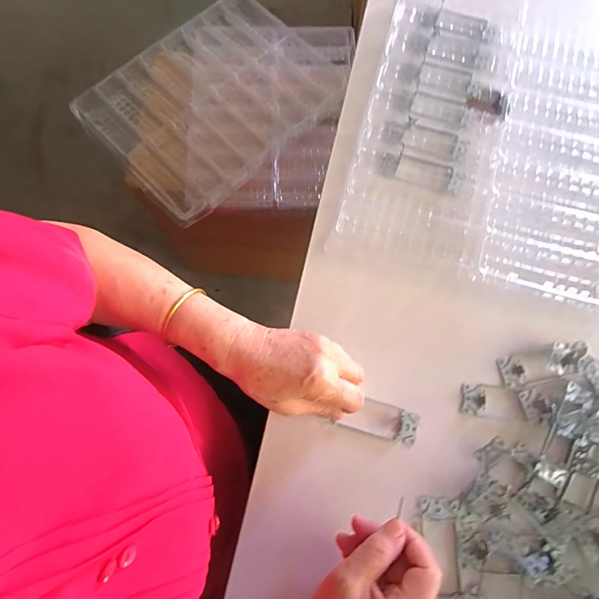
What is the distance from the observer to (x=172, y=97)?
2.550 feet

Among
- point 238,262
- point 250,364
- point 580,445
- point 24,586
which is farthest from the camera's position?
point 238,262

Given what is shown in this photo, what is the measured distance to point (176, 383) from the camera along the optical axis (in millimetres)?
459

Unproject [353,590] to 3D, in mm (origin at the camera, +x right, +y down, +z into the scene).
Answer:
(42, 228, 276)

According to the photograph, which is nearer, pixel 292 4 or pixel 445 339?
pixel 445 339

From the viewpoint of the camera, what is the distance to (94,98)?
0.754m

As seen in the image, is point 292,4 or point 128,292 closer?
point 128,292

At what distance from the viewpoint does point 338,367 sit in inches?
13.61

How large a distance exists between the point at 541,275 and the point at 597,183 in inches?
5.92

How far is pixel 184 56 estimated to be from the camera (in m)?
0.801

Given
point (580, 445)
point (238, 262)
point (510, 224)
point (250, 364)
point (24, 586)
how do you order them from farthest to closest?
point (238, 262) > point (510, 224) > point (580, 445) > point (250, 364) > point (24, 586)

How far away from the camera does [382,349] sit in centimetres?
42.3

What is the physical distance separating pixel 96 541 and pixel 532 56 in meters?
0.720

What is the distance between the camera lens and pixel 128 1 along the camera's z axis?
5.601 ft

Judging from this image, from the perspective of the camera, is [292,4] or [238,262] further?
[292,4]

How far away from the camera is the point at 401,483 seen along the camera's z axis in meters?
0.378

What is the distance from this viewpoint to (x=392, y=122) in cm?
50.4

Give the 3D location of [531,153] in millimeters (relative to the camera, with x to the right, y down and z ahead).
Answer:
(302, -188, 487)

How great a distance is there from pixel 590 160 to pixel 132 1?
2.000 meters

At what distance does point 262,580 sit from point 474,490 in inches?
9.22

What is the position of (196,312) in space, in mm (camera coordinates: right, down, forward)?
(-96, 13, 351)

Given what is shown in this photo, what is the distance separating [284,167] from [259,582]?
66.6 centimetres

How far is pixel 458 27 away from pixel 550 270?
37.1cm
